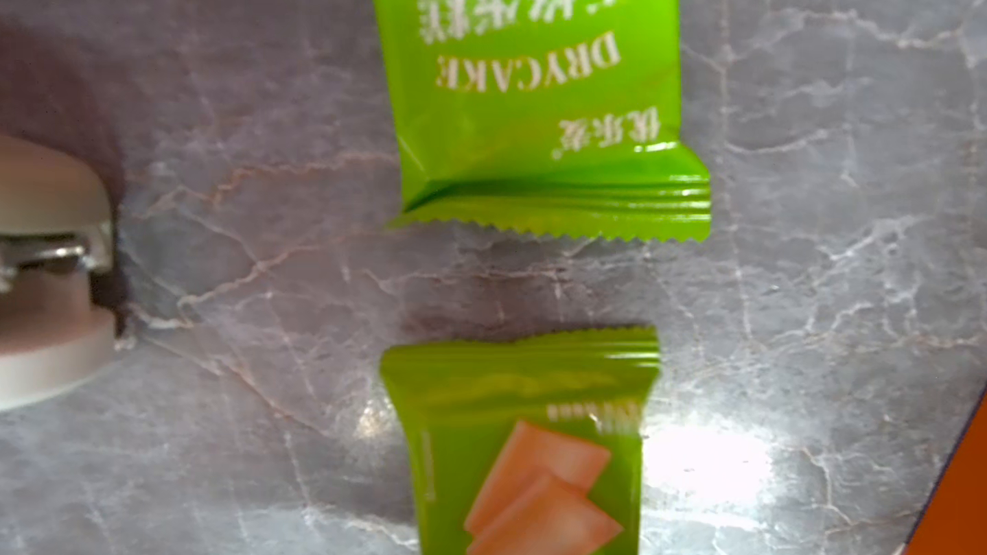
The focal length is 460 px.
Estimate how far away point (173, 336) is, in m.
0.10
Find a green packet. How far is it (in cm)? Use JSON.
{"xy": [526, 28], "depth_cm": 6.6}
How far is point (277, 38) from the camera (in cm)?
7.9
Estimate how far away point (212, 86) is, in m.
0.08
